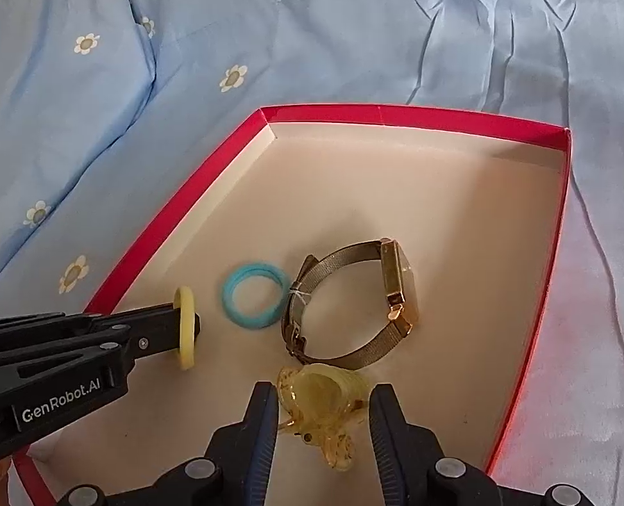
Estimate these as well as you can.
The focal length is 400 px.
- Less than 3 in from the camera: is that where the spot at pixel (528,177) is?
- no
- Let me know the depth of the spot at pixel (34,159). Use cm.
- It's about 49.4 cm away.
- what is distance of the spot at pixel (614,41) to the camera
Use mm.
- Close to 233 mm.
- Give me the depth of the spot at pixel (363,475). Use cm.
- Its depth is about 12.4 cm.
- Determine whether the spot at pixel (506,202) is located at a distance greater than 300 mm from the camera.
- no
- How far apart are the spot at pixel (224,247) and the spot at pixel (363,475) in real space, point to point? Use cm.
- About 15.4 cm apart.
